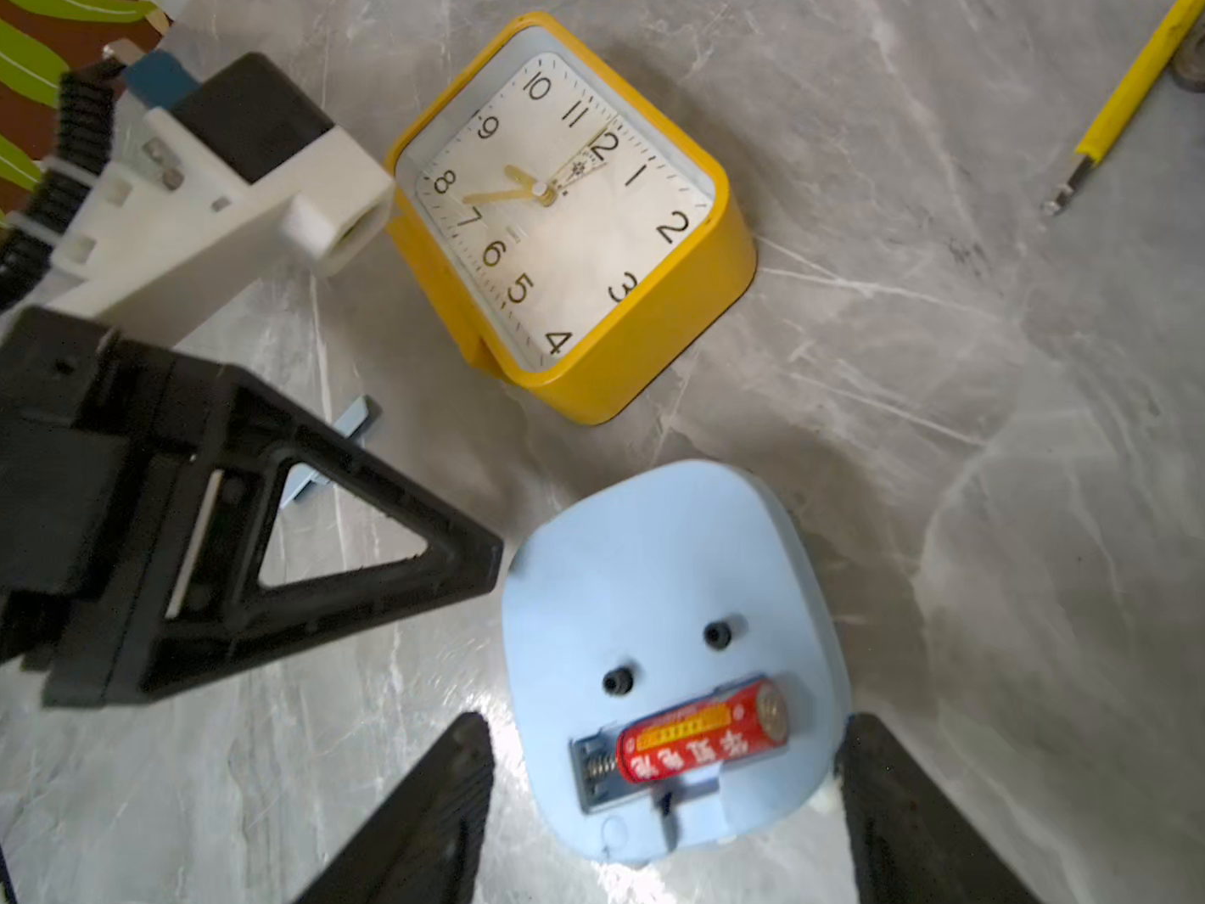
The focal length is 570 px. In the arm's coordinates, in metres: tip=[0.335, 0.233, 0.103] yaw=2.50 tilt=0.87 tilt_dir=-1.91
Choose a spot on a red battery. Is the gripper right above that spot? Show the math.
Red battery: at (701, 739)
Where the gripper would land: (726, 717)
Offset right in the picture ≈ -0.006 m
Offset up in the picture ≈ -0.005 m
Picture right, in the arm's axes = (cos(yaw), sin(yaw)) = (cos(2.50), sin(2.50)) = (-0.801, 0.598)
Picture up, in the arm's axes = (-sin(yaw), cos(yaw)) = (-0.598, -0.801)
Move = offset right · picture right + offset up · picture up = -0.006 · (-0.801, 0.598) + (-0.005) · (-0.598, -0.801) = (0.008, 0.000) m
Target = tip + move = (0.335, 0.233) + (0.008, 0.000) = (0.343, 0.233) m
Length of the move = √(0.008² + 0.000²) = 0.008 m
Lined up (within 0.02 m)? 0.008 < 0.02, so yes
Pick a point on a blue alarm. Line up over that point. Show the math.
Blue alarm: at (644, 564)
Where the gripper would land: (726, 717)
Offset right in the picture ≈ -0.024 m
Offset up in the picture ≈ 0.034 m
Picture right, in the arm's axes = (cos(yaw), sin(yaw)) = (cos(2.50), sin(2.50)) = (-0.801, 0.598)
Picture up, in the arm's axes = (-sin(yaw), cos(yaw)) = (-0.598, -0.801)
Move = offset right · picture right + offset up · picture up = -0.024 · (-0.801, 0.598) + 0.034 · (-0.598, -0.801) = (-0.001, -0.042) m
Target = tip + move = (0.335, 0.233) + (-0.001, -0.042) = (0.334, 0.191) m
Length of the move = √((-0.001)² + (-0.042)²) = 0.042 m
Lined up to begin with (within 0.02 m)? 0.042 ≥ 0.02, so no
